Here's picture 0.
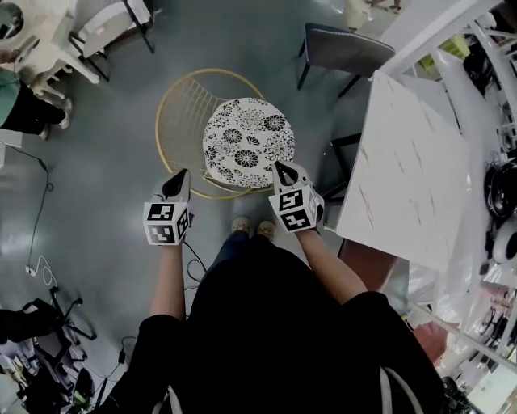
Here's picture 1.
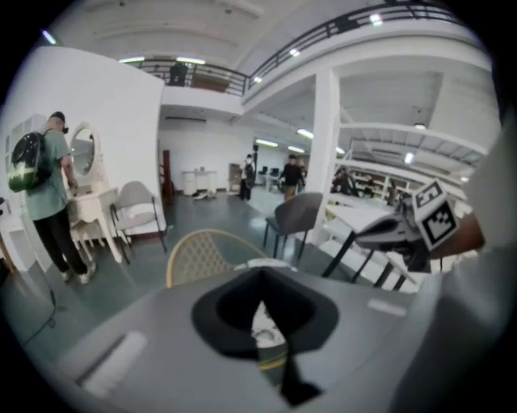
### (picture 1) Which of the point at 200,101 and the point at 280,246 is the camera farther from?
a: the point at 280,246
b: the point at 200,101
b

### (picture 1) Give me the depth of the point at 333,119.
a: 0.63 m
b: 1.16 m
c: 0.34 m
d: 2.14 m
b

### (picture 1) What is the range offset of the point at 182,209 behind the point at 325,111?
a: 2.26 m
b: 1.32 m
b

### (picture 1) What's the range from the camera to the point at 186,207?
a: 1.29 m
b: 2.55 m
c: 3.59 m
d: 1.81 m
b

